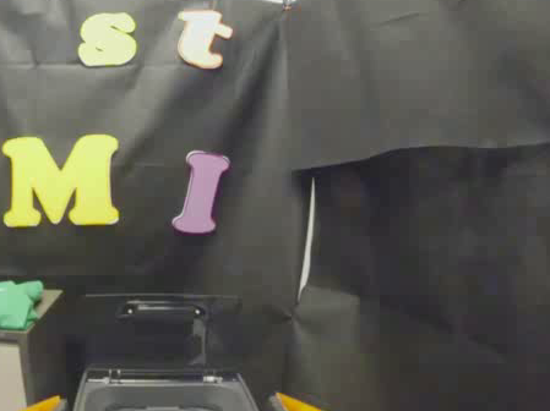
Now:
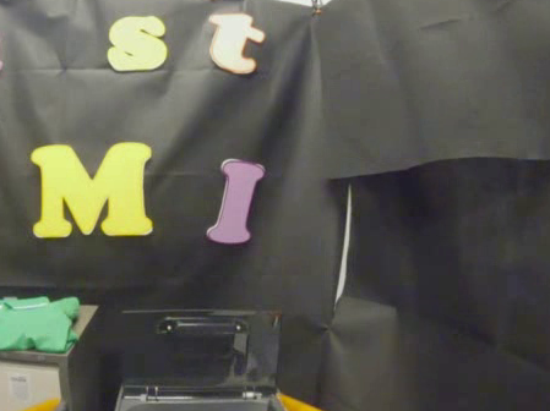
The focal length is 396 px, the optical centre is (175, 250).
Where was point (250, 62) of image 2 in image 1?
[217, 57]
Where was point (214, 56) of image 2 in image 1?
[182, 52]
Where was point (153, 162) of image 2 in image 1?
[120, 153]
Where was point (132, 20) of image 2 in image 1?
[104, 16]
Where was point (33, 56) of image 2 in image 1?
[7, 52]
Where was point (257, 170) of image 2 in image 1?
[222, 161]
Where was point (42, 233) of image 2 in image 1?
[12, 222]
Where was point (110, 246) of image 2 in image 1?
[78, 235]
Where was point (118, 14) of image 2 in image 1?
[90, 11]
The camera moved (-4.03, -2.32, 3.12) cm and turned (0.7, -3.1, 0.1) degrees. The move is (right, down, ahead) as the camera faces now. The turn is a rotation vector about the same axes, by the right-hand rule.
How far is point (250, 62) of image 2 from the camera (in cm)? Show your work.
Same point in image 1: (217, 57)
Lens distortion: too large to triangulate
Depth by eye ≈ 111.0 cm
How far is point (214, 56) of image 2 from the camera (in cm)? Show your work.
Same point in image 1: (182, 52)
Lens distortion: too large to triangulate
Depth by eye ≈ 110.2 cm
